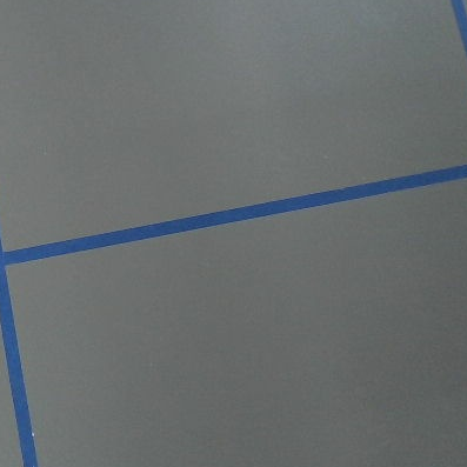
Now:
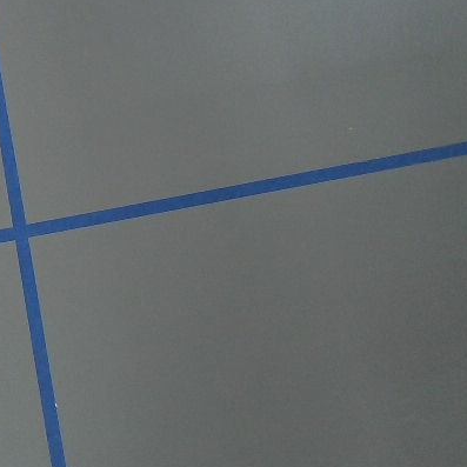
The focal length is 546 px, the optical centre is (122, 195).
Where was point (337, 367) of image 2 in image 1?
[310, 394]
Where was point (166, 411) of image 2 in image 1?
[142, 439]
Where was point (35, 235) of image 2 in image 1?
[11, 263]
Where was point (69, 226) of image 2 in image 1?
[46, 254]
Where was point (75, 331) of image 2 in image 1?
[52, 359]
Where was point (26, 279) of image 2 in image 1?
[2, 308]
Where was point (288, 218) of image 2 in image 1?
[264, 245]
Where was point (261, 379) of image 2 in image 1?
[237, 406]
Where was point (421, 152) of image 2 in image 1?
[394, 180]
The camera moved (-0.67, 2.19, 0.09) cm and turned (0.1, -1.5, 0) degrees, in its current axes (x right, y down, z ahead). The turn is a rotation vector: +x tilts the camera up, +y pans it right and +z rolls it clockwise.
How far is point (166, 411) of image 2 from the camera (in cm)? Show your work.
Same point in image 1: (142, 439)
Lens distortion: small
With the camera's turn undone = (142, 439) rotated by (-0.1, 1.5, 0) degrees = (156, 440)
Parallax in y = 440 - 411 = 29 px
Pixels from centre = 440 - 195 = 245 px
Depth = (focal length · move down - pixels from centre · move ahead) / parallax = (546 · 2.19 - 245 · 0.09) / 29 = (1195.74 - 22.05) / 29 = 1173.69 / 29 = 40.5 cm
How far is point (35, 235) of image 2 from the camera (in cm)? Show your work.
Same point in image 1: (11, 263)
Lens distortion: small
With the camera's turn undone = (11, 263) rotated by (-0.1, 1.5, 0) degrees = (26, 264)
Parallax in y = 264 - 235 = 29 px
Pixels from centre = 264 - 195 = 69 px
Depth = (focal length · move down - pixels from centre · move ahead) / parallax = (546 · 2.19 - 69 · 0.09) / 29 = (1195.74 - 6.21) / 29 = 1189.53 / 29 = 41.0 cm
